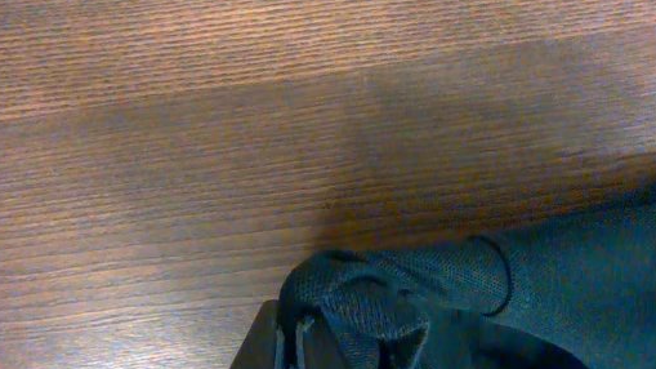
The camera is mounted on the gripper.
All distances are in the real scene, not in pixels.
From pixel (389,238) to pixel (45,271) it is 0.167 m.
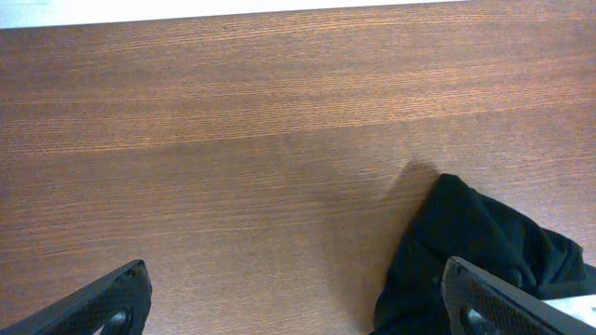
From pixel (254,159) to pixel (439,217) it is 0.215 m.
